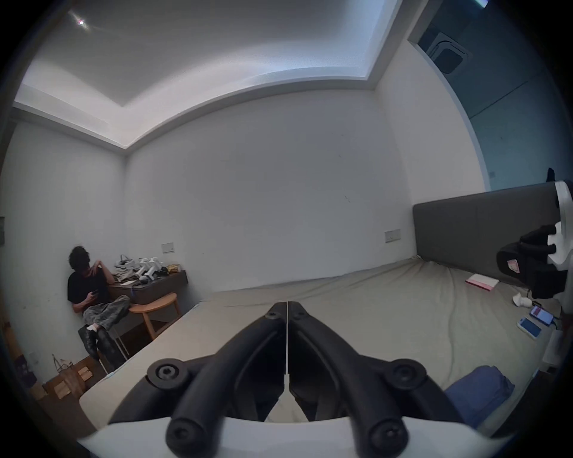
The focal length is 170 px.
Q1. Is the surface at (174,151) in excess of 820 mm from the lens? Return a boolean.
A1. true

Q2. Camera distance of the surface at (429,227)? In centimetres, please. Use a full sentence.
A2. The depth of the surface at (429,227) is 108.9 cm.

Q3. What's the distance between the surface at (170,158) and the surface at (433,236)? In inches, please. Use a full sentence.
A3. Measured in 3D, the distance from the surface at (170,158) to the surface at (433,236) is 103.9 in.

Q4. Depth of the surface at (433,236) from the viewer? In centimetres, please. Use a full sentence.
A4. From the viewpoint of this photo, the surface at (433,236) is 103.6 cm away.

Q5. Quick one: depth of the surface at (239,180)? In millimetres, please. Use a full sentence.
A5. The surface at (239,180) lies at roughly 1423 mm from the camera.

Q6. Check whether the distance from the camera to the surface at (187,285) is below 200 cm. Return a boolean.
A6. true

